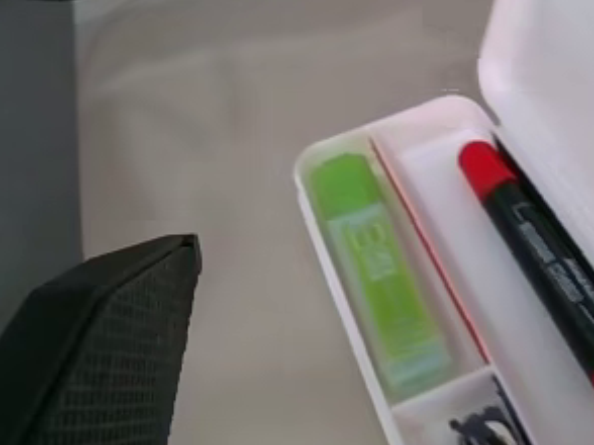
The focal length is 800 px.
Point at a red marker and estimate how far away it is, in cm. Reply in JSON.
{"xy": [582, 308], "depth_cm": 25.0}
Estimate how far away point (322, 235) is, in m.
0.306
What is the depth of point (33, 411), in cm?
6.0
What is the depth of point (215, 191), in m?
0.358
